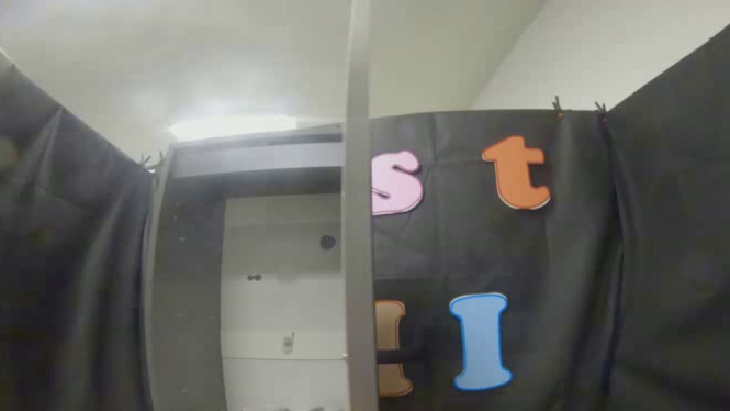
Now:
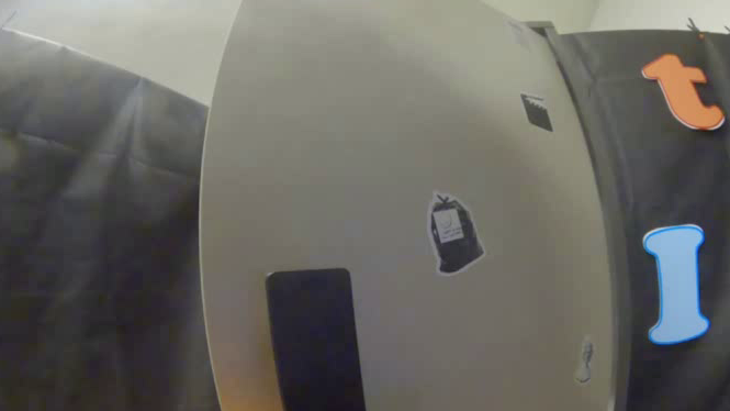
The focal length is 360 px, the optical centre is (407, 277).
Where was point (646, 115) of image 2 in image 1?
[473, 196]
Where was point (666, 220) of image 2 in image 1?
[474, 288]
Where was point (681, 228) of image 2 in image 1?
[485, 295]
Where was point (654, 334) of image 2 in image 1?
[460, 382]
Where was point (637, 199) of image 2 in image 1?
[449, 270]
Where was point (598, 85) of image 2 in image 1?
[437, 166]
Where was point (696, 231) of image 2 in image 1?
[500, 298]
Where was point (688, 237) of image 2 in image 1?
[492, 303]
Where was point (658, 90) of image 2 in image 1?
[492, 172]
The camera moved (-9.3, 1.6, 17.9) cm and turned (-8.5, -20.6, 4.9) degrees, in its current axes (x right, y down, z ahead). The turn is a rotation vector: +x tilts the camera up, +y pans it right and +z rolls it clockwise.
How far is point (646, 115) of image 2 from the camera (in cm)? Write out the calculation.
Same point in image 1: (473, 196)
Lens distortion: too large to triangulate
Depth ≈ 66.0 cm
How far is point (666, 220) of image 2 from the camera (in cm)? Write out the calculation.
Same point in image 1: (474, 288)
Lens distortion: too large to triangulate
Depth ≈ 66.8 cm
